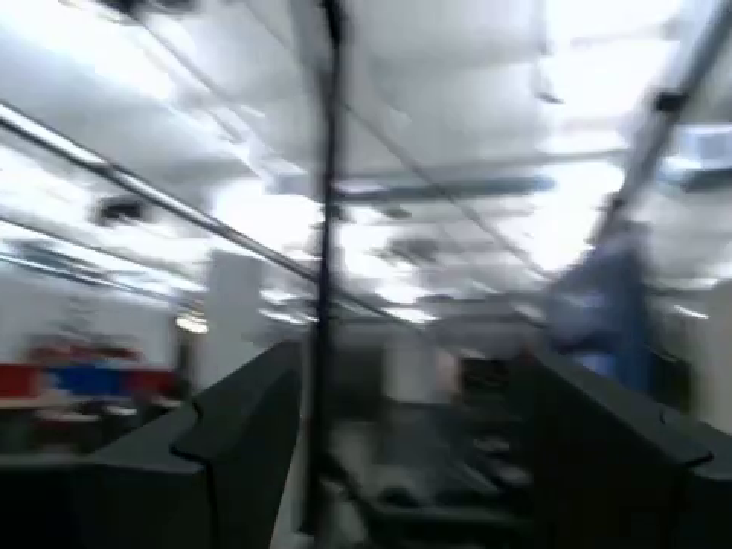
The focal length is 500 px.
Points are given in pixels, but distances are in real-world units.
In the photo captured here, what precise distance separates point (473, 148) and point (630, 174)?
927 millimetres

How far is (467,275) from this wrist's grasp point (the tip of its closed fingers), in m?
3.920

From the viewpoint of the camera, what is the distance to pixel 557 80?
236.8cm

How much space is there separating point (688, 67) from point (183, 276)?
11.672ft

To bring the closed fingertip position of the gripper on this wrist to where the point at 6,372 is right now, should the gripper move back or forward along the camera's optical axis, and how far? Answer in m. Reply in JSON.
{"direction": "forward", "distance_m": 1.477}

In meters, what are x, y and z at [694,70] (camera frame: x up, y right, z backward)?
(0.920, 1.487, -2.231)

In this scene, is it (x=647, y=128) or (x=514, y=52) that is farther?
(x=647, y=128)

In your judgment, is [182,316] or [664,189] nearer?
[664,189]

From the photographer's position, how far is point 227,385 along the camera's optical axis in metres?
0.080

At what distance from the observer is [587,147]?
9.065 ft

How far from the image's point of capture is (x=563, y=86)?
2.405 m

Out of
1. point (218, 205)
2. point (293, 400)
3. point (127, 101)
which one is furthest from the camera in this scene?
point (218, 205)

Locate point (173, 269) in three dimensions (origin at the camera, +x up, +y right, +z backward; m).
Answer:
(0.042, -1.540, -3.947)

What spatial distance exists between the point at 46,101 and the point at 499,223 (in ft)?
9.294

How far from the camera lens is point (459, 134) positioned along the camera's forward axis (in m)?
2.761

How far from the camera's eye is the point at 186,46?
224.7 centimetres

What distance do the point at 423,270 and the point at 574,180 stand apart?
1335 millimetres

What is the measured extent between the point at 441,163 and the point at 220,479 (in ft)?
9.955

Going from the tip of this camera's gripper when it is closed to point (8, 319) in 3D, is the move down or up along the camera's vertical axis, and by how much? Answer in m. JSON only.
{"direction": "down", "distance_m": 0.283}

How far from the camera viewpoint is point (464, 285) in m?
4.033

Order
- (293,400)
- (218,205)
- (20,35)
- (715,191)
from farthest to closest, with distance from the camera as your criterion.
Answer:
(218,205) → (715,191) → (20,35) → (293,400)

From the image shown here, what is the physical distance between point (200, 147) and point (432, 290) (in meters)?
2.058

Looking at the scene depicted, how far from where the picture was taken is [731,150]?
2608 millimetres

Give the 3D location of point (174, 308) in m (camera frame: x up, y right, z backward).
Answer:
(-0.275, -1.532, -3.958)

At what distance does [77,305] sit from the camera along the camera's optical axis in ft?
11.681

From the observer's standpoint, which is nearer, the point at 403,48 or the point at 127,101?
the point at 403,48

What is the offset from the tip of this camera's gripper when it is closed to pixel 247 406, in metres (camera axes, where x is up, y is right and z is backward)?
(-0.001, -0.027, 0.036)
